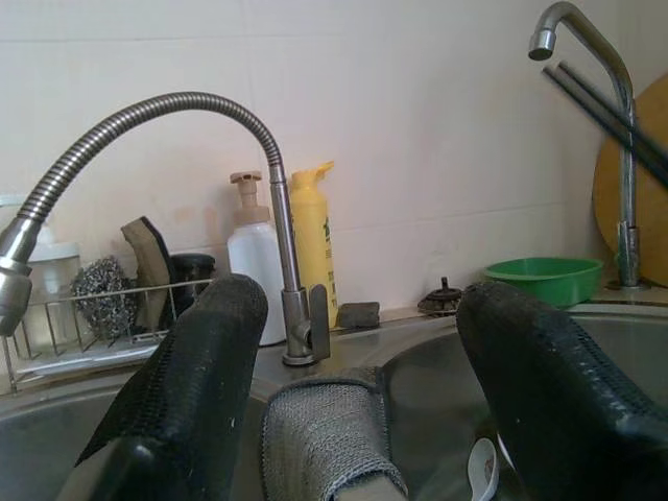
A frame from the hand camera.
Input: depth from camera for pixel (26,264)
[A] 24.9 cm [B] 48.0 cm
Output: [A] 24.9 cm
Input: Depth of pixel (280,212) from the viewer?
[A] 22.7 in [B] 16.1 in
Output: [B] 16.1 in
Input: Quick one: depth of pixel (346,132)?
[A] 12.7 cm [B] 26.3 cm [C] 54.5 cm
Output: [C] 54.5 cm
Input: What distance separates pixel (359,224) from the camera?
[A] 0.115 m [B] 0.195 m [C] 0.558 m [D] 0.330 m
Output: [C] 0.558 m
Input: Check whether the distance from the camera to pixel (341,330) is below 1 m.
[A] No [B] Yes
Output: [B] Yes
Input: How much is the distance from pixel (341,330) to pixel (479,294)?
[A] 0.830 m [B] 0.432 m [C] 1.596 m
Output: [B] 0.432 m
